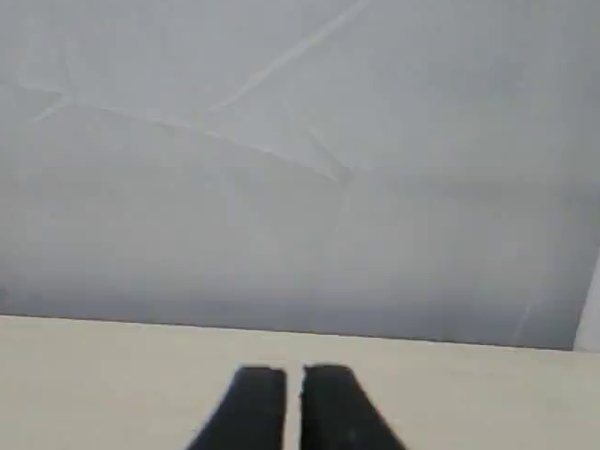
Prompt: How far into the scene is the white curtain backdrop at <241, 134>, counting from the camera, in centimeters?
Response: roughly 68.9 centimeters

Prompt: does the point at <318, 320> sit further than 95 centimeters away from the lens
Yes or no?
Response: no

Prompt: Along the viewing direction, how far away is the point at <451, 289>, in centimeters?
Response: roughly 73.1 centimeters

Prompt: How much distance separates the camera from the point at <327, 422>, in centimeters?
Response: roughly 9.6 centimeters

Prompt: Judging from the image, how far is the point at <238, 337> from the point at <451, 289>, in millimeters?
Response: roughly 192 millimeters

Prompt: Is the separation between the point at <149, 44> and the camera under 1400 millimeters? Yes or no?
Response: yes

